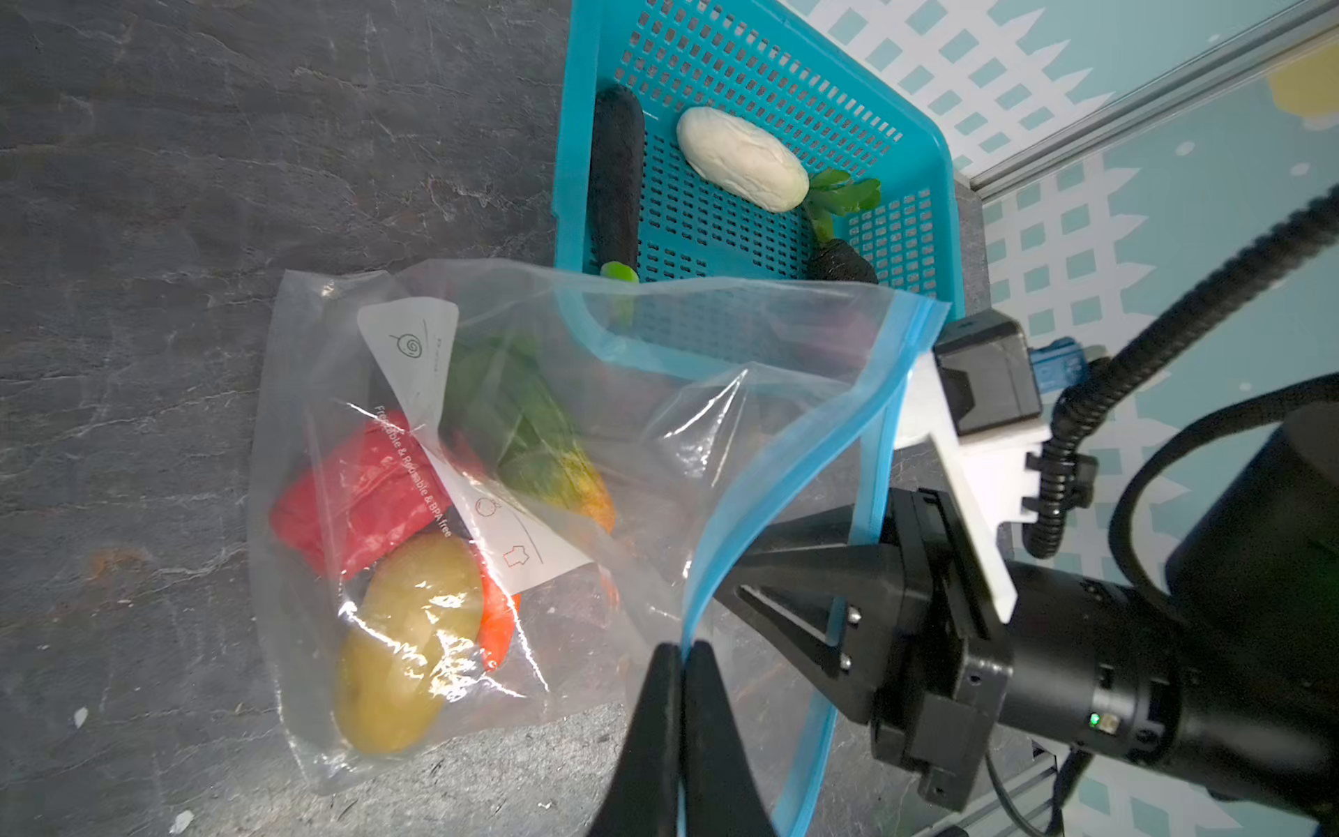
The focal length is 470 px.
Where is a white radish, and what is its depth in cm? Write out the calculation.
Position in the image: (743, 160)
Opposite edges: (676, 125), (806, 190)
Apparent size = √((806 − 676)² + (190 − 125)²) = 145 px
True size ≈ 12.5 cm
Depth = focal length × true size ÷ apparent size = 470 × 12.5 ÷ 145 = 40.5 cm
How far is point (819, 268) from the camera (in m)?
0.427
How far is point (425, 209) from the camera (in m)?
0.291
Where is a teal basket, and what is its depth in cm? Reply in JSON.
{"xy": [572, 144], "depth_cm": 23.2}
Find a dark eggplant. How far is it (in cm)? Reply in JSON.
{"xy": [614, 174], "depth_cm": 32.0}
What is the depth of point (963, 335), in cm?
14.9
